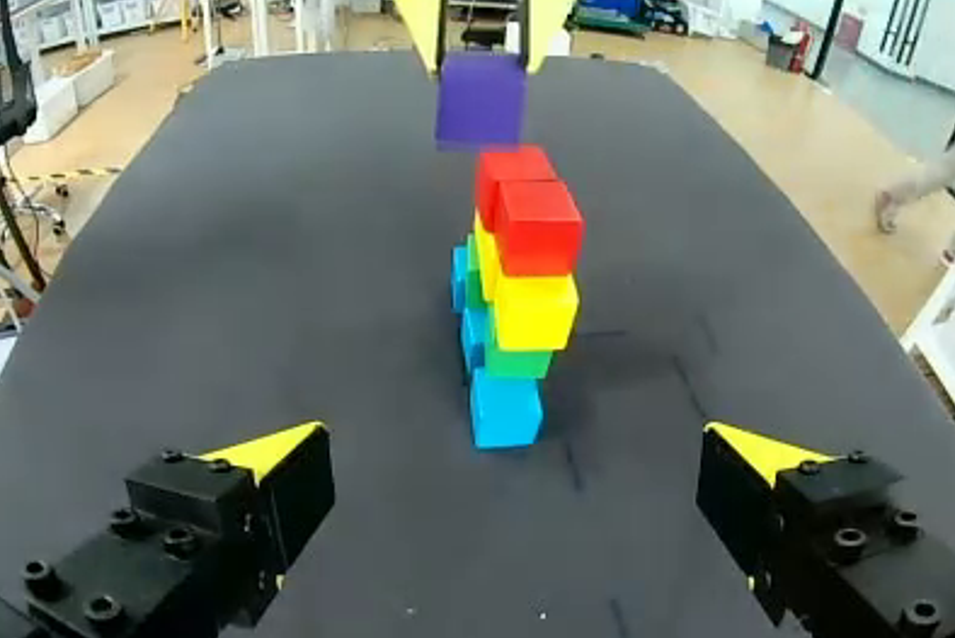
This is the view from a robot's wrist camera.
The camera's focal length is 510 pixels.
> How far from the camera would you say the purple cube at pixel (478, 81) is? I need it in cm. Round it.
The camera is 17 cm from the purple cube at pixel (478, 81).
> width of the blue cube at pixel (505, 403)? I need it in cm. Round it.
Around 3 cm across.
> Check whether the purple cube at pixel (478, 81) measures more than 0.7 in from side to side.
Yes
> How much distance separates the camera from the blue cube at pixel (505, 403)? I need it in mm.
Maybe 235 mm.
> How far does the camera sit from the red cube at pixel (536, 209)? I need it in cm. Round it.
The red cube at pixel (536, 209) sits about 20 cm away.
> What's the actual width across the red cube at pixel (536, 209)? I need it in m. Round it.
Best guess: 0.03 m.
